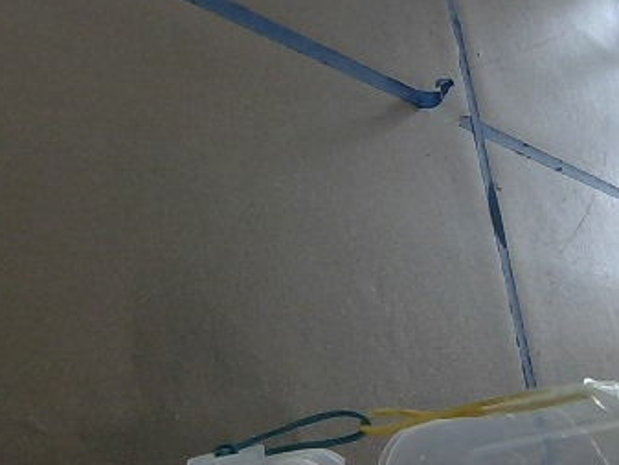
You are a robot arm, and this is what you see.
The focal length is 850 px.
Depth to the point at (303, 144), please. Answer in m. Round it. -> 0.37 m
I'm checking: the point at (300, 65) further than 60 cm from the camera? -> no
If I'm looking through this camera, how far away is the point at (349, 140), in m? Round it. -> 0.40 m
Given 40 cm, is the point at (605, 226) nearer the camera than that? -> no
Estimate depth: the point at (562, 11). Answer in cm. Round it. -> 70 cm
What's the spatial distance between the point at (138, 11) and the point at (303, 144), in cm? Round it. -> 9 cm
